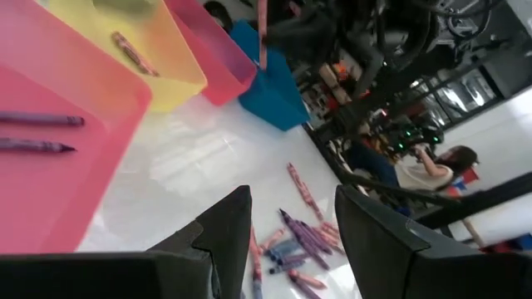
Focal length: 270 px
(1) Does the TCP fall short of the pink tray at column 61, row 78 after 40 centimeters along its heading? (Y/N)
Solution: N
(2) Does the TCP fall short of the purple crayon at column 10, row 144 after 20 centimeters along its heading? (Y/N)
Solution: N
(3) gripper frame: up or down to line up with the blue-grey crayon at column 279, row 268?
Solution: Shift down.
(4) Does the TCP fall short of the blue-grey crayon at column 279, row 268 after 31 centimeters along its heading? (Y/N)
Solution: N
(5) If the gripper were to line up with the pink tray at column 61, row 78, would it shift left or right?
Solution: The pink tray at column 61, row 78? left.
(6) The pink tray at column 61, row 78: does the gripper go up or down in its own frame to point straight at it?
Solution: It's up in the gripper's frame.
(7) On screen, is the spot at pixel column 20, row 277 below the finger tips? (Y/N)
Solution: Y.
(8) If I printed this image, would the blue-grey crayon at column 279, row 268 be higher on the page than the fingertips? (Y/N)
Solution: N.
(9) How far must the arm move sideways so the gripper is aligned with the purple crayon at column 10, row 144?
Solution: 20.7 centimeters left, approximately.
